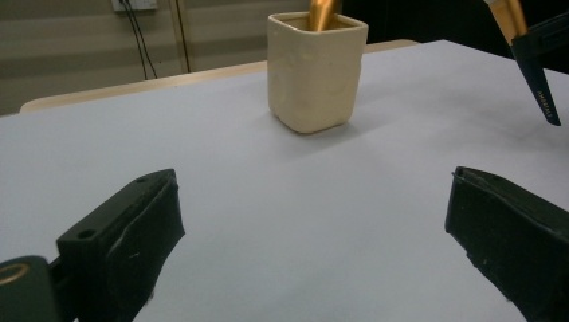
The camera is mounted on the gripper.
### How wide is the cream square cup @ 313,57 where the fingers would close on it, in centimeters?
Around 9.8 centimeters, I'd say.

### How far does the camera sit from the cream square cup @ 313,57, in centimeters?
26.2 centimeters from the camera.

